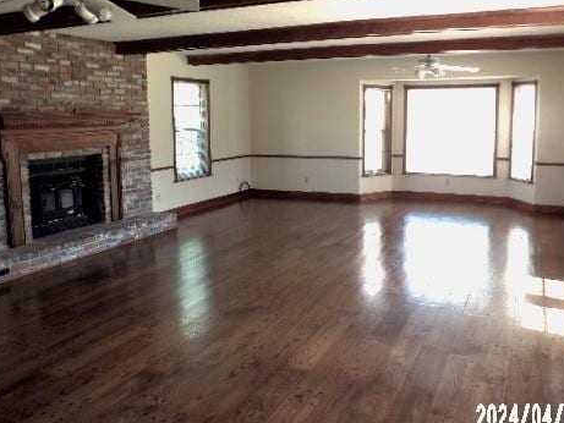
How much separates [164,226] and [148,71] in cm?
223

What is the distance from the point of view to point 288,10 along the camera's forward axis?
15.8ft

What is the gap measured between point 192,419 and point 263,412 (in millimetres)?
368

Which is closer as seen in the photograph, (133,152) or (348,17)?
(348,17)

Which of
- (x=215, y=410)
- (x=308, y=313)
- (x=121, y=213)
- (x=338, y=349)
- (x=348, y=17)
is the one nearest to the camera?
(x=215, y=410)

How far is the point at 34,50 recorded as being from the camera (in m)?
5.96

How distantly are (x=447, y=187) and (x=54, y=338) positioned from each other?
23.9 ft

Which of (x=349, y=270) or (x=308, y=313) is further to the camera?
(x=349, y=270)

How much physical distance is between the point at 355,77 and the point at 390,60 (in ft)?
2.17

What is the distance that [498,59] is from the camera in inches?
320

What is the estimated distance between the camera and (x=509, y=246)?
6.32m

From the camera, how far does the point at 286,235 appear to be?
7134 mm

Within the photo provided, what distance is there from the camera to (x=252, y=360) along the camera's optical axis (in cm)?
356

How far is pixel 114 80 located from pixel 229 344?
14.7 feet

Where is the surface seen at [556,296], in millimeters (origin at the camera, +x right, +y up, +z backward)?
(2347, -728, -4595)

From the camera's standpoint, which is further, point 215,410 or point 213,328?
point 213,328

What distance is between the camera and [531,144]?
847 centimetres

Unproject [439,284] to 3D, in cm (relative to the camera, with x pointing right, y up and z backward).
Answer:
(146, -67, -500)

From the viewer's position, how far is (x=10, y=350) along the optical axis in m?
3.82

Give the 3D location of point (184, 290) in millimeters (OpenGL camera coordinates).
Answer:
(-878, -708, -4995)

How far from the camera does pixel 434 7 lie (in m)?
4.70

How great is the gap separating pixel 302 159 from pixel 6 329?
6534 mm

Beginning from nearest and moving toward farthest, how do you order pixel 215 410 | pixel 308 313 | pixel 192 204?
1. pixel 215 410
2. pixel 308 313
3. pixel 192 204
